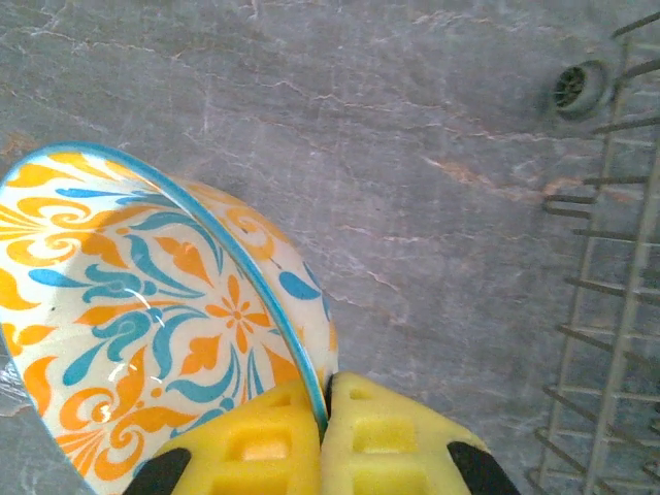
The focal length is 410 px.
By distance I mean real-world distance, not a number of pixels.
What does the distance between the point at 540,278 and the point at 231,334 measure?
0.232m

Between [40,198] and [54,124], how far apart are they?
4.04 inches

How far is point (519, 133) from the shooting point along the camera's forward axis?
26.7 cm

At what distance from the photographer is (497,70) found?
258 mm

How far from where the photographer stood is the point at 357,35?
23.2 centimetres

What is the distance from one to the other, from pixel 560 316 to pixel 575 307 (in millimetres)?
14

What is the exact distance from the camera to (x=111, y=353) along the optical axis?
5.81 inches

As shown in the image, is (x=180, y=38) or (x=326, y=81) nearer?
(x=180, y=38)

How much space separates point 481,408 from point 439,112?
7.99 inches

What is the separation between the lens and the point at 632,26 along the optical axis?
0.281m

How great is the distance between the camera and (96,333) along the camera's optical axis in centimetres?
14.6

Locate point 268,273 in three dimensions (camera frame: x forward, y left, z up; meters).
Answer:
(0.086, 0.012, -0.005)

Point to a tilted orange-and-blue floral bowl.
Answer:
(155,340)

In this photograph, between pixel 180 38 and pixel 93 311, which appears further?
pixel 180 38

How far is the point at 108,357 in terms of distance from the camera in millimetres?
147

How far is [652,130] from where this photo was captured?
0.969 ft

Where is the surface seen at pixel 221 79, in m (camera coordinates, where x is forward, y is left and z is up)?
(0.216, 0.056, 0.090)

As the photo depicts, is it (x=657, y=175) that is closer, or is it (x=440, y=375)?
(x=657, y=175)
